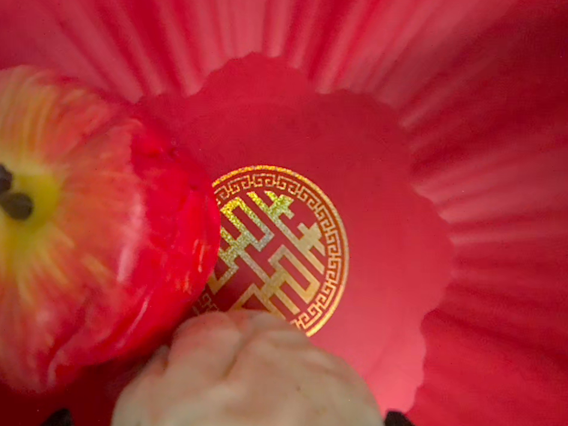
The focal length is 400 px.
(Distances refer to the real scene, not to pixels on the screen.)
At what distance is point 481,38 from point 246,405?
0.13 meters

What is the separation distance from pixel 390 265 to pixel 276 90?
7.1 cm

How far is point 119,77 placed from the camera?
5.07 inches

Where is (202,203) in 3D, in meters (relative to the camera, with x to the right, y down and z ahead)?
(-0.020, -0.002, 0.095)

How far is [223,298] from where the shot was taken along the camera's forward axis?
0.455ft

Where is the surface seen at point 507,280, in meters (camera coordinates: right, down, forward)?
(0.072, 0.021, 0.150)

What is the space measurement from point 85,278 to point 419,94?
0.13 metres

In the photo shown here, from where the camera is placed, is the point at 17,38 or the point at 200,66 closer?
the point at 17,38

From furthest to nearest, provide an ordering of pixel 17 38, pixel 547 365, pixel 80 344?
pixel 547 365
pixel 17 38
pixel 80 344

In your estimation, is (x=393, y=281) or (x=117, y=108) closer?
(x=117, y=108)

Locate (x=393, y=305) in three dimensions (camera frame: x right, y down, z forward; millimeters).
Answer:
(37, 30, 151)

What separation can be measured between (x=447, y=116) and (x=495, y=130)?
0.01 m

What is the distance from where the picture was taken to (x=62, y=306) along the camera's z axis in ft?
0.22

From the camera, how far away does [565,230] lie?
0.14 meters

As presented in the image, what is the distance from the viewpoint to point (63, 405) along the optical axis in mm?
116

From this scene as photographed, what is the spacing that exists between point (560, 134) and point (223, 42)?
0.11m

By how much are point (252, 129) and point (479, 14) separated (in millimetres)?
80

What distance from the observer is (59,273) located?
0.07 metres

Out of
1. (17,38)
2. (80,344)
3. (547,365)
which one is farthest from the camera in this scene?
(547,365)

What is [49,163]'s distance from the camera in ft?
0.22

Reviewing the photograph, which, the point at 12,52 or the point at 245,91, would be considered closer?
the point at 12,52

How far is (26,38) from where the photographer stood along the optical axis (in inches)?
4.20

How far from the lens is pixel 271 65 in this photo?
147 millimetres
